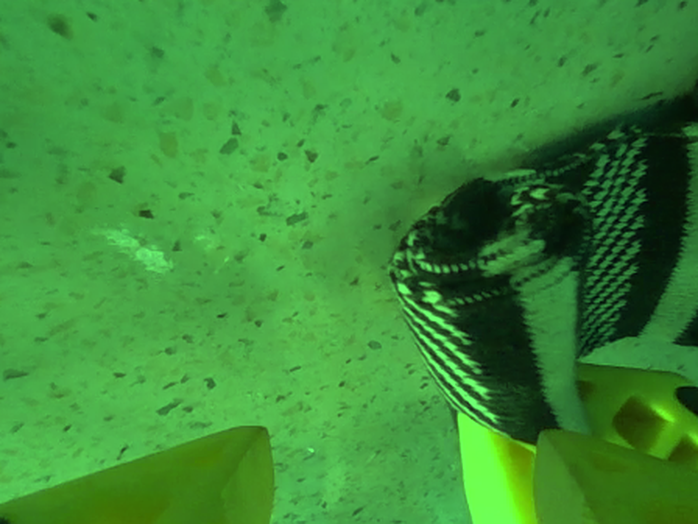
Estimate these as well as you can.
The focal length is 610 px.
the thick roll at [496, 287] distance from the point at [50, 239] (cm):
6.9
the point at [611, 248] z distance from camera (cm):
13.3
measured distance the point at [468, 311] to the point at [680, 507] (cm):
4.1
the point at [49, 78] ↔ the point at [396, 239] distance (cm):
6.8
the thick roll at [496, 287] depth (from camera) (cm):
9.5
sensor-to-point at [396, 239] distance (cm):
12.3
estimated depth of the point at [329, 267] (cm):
12.2
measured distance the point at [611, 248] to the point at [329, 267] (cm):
6.4
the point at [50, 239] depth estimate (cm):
9.5
